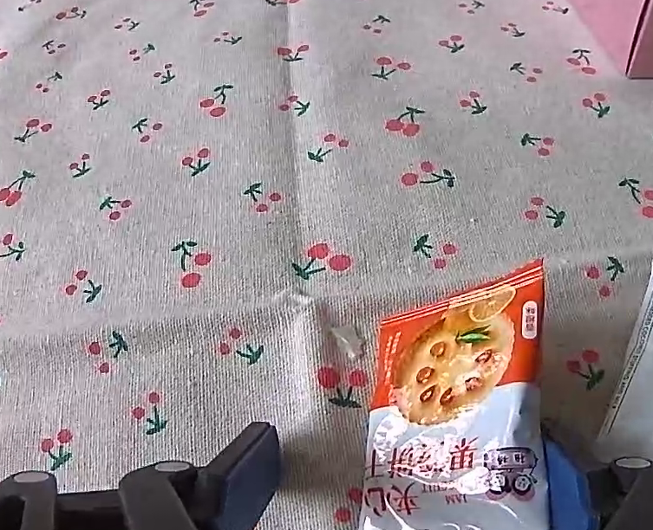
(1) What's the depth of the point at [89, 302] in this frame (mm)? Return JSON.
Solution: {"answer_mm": 193}
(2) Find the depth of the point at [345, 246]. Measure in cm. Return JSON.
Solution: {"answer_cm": 19.7}
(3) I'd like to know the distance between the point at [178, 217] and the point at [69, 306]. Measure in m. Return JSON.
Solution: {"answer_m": 0.046}
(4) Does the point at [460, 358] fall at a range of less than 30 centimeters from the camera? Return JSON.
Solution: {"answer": true}
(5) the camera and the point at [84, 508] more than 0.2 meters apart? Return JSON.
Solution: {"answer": false}
